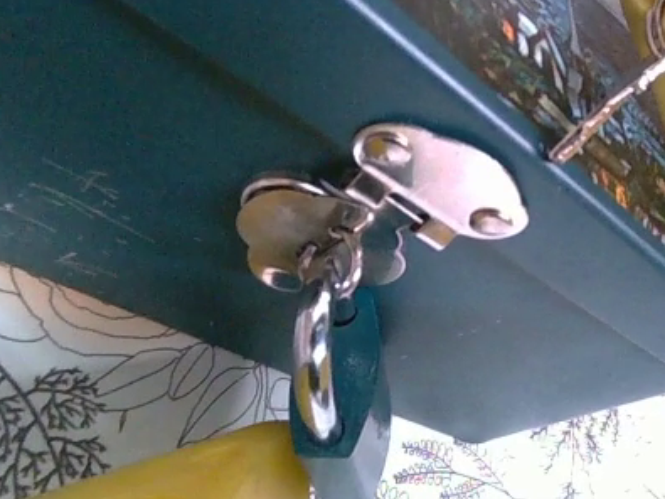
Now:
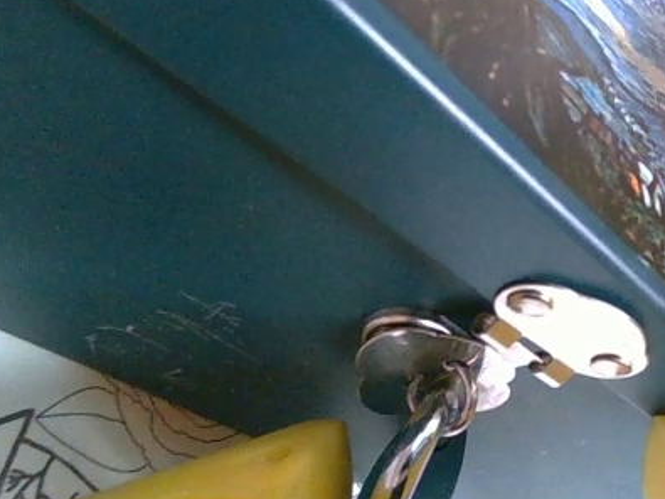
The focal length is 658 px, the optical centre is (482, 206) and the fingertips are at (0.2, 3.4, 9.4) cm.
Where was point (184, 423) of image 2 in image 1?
[86, 300]
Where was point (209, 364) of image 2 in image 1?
[102, 245]
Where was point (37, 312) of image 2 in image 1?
out of view
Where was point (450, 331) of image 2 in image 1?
[326, 192]
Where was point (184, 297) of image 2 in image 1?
[54, 167]
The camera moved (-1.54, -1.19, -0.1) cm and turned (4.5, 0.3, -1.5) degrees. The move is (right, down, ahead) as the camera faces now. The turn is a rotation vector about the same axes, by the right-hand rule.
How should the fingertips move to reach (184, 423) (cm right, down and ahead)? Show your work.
Match in image 1: (86, 300)
Lens distortion: small
Without the rotation = (86, 300) rotated by (-4.5, -0.3, 1.5) degrees = (73, 343)
Shift in x = 73 − 184 = -111 px
Pixels from centre = 73 − 482 = -409 px
Depth = (focal length × move right − pixels from centre × move ahead) / shift = (658 × (-1.54) − (-409) × (-0.1)) / (-111) = (-1013.32 − 40.9) / (-111) = -1054.22 / (-111) = 9.5 cm
Right of the camera = (x − centre x) × depth / focal length = (184 − 482) × 9.5 / 658 = -4.3 cm
Down from the camera = (y − centre y) × depth / focal length = (423 − 206) × 9.5 / 658 = 3.1 cm
Offset = (right, down, depth) − fingertips = (-4.3, 3.1, 9.5) − (0.2, 3.4, 9.4) = (-4.5, -0.3, 0.1) cm
Would the fingertips close on that exact spot? maybe
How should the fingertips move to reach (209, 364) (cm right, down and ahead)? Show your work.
Match in image 1: (102, 245)
Lens distortion: small
Without the rotation = (102, 245) rotated by (-4.5, -0.3, 1.5) degrees = (93, 287)
Shift in x = 93 − 209 = -116 px
Pixels from centre = 93 − 482 = -389 px
Depth = (focal length × move right − pixels from centre × move ahead) / shift = (658 × (-1.54) − (-389) × (-0.1)) / (-116) = (-1013.32 − 38.9) / (-116) = -1052.22 / (-116) = 9.1 cm
Right of the camera = (x − centre x) × depth / focal length = (209 − 482) × 9.1 / 658 = -3.8 cm
Down from the camera = (y − centre y) × depth / focal length = (364 − 206) × 9.1 / 658 = 2.2 cm
Offset = (right, down, depth) − fingertips = (-3.8, 2.2, 9.1) − (0.2, 3.4, 9.4) = (-4.0, -1.2, -0.3) cm
Would the fingertips close on that exact spot? maybe
